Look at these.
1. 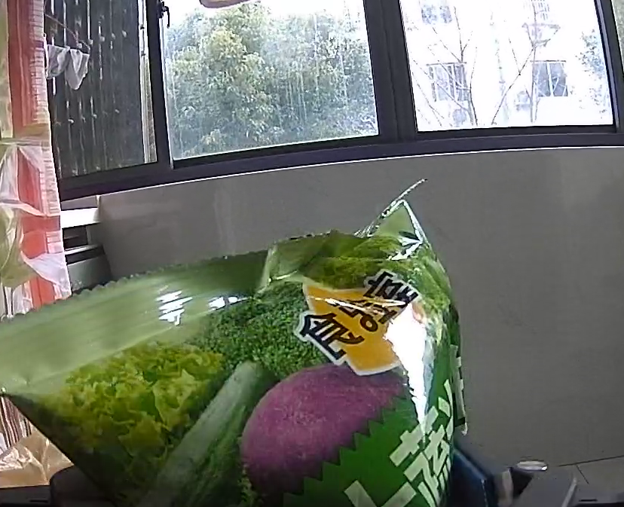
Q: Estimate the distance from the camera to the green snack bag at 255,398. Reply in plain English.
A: Somewhere near 0.09 metres.
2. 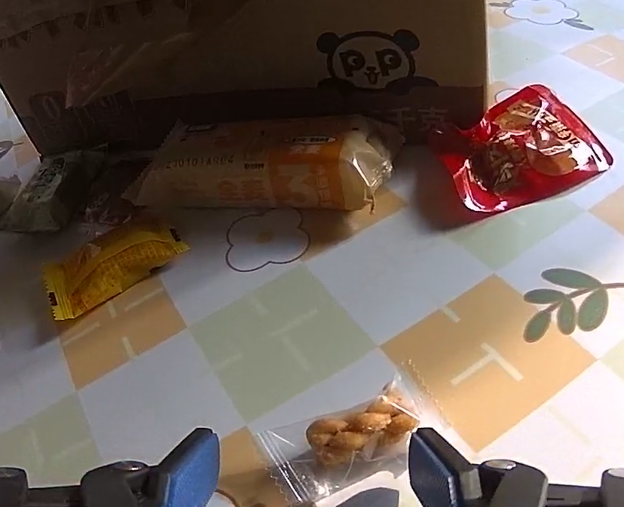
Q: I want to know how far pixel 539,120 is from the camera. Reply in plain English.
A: Roughly 0.25 metres.
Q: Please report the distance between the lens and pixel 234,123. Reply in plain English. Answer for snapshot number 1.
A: Its depth is about 1.74 metres.
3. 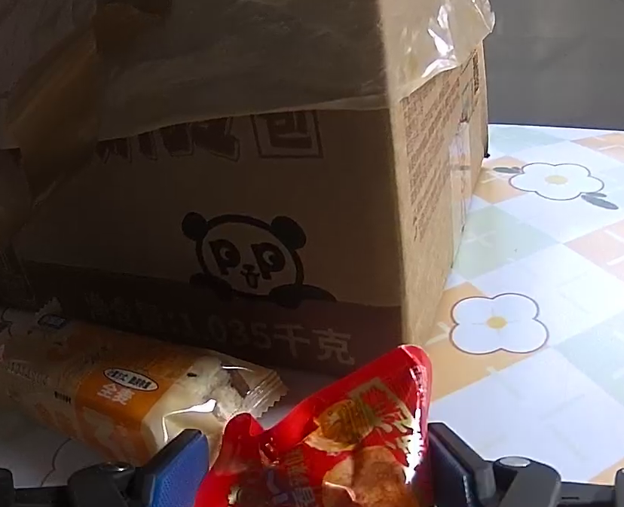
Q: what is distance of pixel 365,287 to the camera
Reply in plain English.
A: Roughly 0.17 metres from the viewpoint.
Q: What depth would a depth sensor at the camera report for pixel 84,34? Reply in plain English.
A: 0.13 metres.
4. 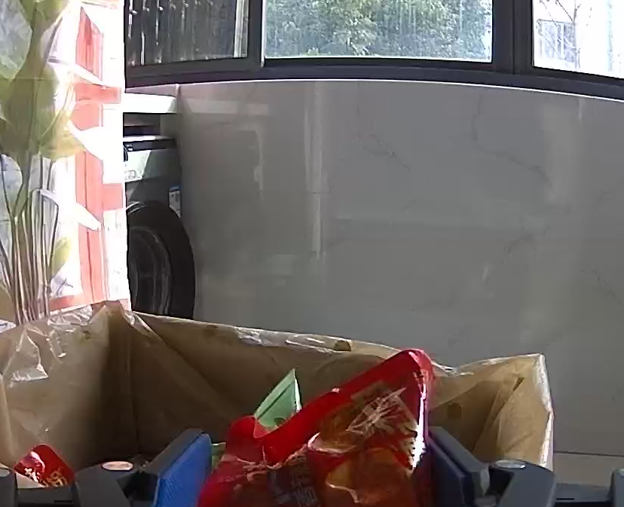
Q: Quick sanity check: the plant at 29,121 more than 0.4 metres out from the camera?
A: Yes.
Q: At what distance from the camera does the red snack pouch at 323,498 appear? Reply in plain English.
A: About 0.11 metres from the camera.
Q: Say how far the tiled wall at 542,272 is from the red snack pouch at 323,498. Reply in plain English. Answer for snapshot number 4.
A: 1.40 metres or so.
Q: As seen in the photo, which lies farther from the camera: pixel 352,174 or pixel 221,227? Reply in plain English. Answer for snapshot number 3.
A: Pixel 221,227 lies farther out.
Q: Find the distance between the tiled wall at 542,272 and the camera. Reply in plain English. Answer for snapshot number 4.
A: Around 1.38 metres.
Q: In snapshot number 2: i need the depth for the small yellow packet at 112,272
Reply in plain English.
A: Approximately 0.24 metres.
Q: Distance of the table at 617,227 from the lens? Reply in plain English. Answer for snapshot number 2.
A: 0.22 metres.
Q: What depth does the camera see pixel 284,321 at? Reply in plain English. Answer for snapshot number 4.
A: It's 1.60 metres away.
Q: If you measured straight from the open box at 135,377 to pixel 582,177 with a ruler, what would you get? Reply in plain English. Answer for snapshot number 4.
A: 1.26 metres or so.
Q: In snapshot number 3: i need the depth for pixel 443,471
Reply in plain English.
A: Somewhere near 0.11 metres.
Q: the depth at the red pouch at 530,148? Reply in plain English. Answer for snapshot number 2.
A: The camera is 0.24 metres from the red pouch at 530,148.
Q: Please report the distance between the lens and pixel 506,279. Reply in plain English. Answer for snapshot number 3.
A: Looks like 0.24 metres.
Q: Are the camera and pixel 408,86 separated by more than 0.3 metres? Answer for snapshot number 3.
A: No.
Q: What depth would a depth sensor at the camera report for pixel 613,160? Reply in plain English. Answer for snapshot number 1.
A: 1.49 metres.
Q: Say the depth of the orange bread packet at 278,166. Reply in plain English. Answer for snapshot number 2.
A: Somewhere near 0.25 metres.
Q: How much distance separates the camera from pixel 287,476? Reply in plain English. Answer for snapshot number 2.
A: Around 0.17 metres.
